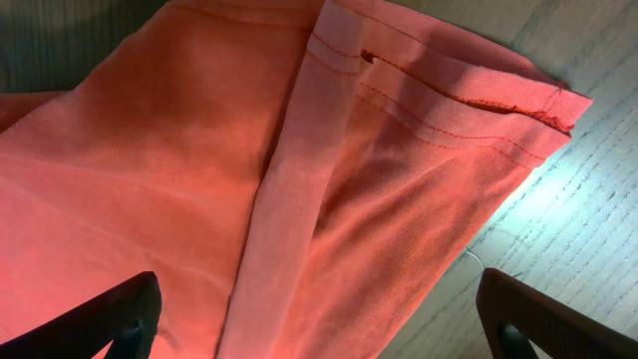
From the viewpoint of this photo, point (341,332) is 21cm away.
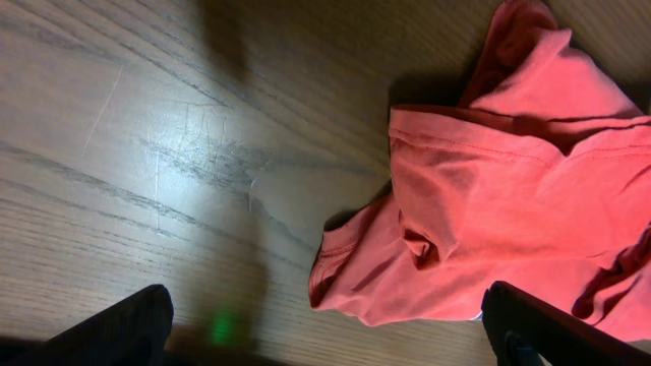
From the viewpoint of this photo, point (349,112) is 19cm away.
